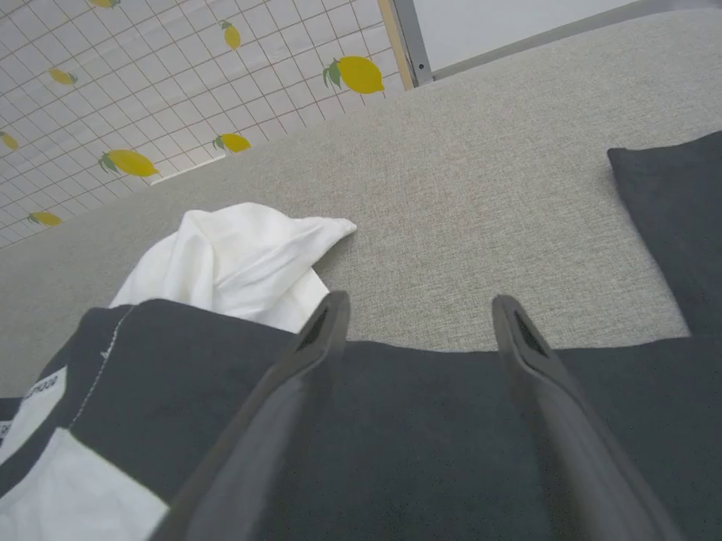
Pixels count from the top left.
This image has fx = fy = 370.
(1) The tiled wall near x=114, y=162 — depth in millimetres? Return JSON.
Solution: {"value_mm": 952}
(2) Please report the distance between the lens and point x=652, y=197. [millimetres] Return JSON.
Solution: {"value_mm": 168}
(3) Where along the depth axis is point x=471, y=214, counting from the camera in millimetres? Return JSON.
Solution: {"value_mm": 205}
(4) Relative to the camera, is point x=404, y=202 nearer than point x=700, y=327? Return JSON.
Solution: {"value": false}
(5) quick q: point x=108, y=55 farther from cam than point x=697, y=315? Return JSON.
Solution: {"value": true}
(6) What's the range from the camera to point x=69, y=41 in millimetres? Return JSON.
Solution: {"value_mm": 746}
